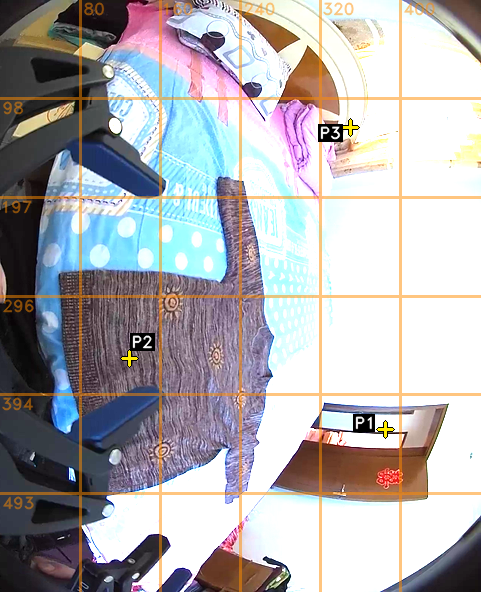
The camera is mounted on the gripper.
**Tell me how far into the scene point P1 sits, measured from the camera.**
290.6cm

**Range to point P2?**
29.0cm

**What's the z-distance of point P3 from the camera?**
104.2cm

